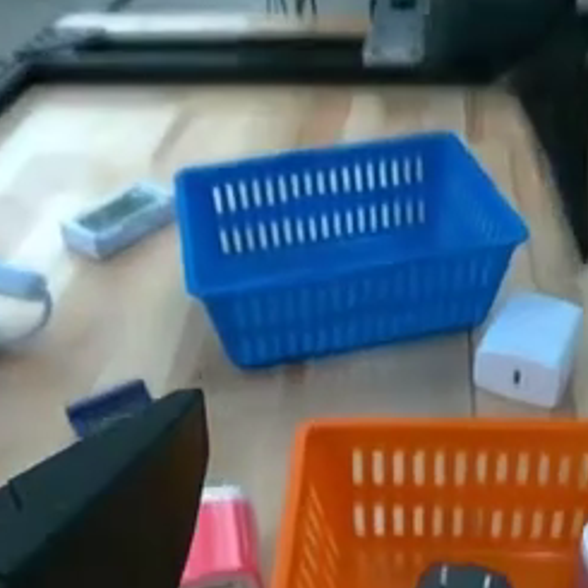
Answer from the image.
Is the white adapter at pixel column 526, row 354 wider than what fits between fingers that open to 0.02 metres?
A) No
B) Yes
B) Yes
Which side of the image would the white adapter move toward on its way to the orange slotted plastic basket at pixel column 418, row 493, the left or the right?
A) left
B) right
A) left
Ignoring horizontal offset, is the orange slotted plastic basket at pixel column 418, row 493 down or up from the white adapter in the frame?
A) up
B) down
B) down
